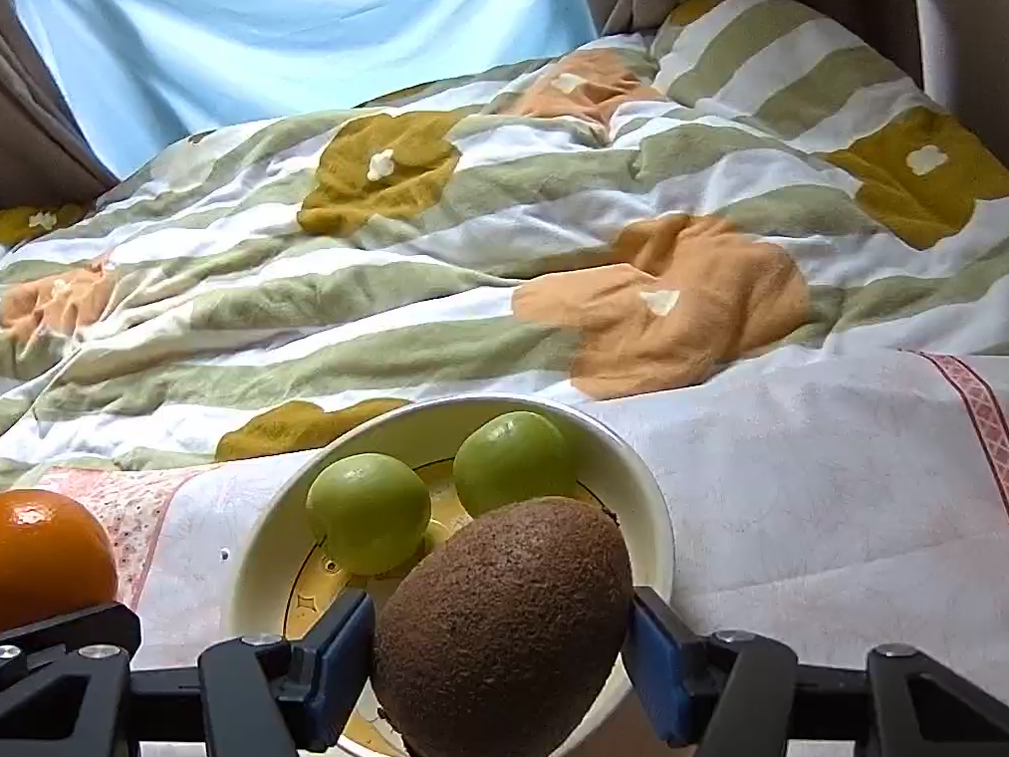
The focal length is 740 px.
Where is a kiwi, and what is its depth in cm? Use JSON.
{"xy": [500, 635], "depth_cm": 11.7}
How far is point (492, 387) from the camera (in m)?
0.680
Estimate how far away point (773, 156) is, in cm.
74.1
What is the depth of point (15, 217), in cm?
131.5
